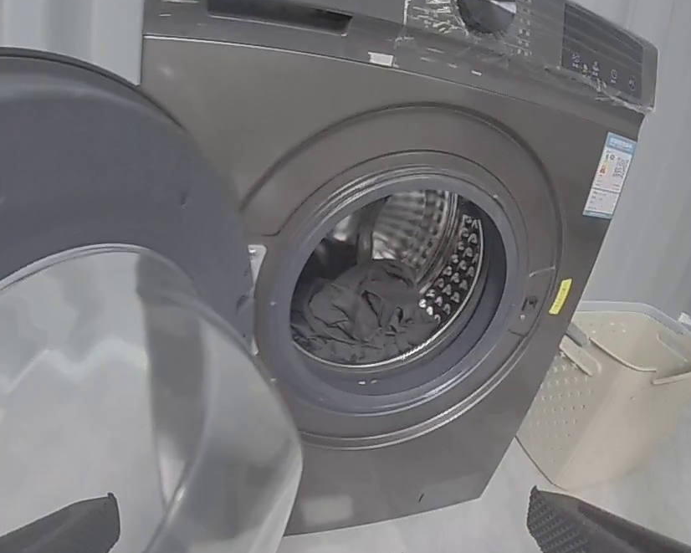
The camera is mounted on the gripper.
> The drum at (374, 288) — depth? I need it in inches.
27.5 in.
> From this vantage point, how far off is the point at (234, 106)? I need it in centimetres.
34.9 cm.
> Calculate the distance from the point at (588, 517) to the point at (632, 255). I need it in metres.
1.772 m.
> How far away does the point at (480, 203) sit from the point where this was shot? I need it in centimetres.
47.4 cm.
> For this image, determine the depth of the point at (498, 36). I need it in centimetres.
37.9 cm.
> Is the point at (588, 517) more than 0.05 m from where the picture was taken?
Yes.
